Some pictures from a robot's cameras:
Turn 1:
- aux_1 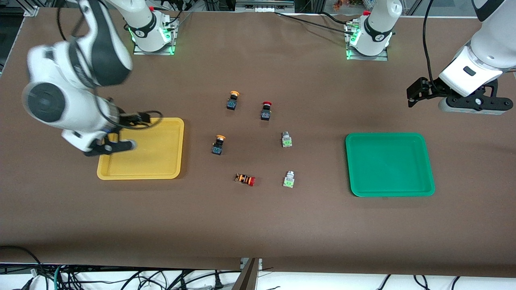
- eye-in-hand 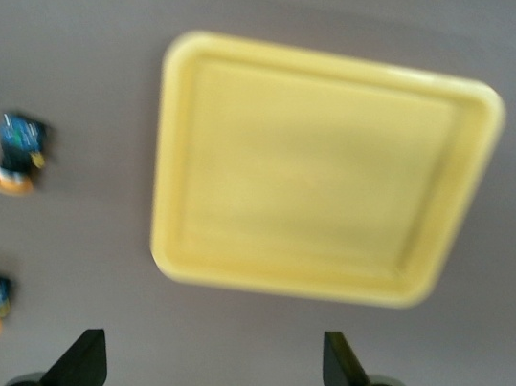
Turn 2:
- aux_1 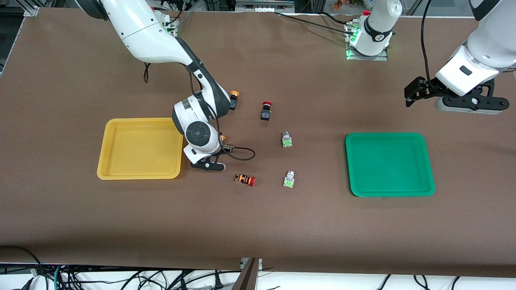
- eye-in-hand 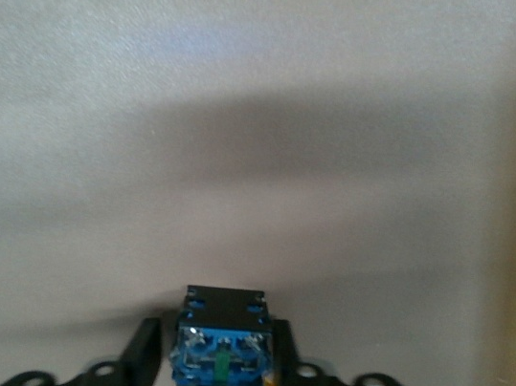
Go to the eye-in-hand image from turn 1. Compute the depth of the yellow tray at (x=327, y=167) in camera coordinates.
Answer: The camera sees the yellow tray at (x=327, y=167) at a depth of 415 mm.
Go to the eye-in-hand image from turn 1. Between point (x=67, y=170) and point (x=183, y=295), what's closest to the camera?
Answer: Of point (x=67, y=170) and point (x=183, y=295), the camera is closer to point (x=67, y=170).
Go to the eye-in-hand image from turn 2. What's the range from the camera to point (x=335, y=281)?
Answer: As far as I can tell, point (x=335, y=281) is 156 mm from the camera.
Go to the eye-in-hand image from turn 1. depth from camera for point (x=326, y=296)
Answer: Looking through the camera, point (x=326, y=296) is about 479 mm away.
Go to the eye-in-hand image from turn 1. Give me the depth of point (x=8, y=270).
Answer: Point (x=8, y=270) is at a depth of 444 mm.
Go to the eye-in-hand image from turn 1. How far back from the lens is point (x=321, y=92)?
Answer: The distance between the lens and point (x=321, y=92) is 385 mm.
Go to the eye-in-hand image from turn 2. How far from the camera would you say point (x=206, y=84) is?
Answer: The distance between the camera and point (x=206, y=84) comes out to 132 mm.
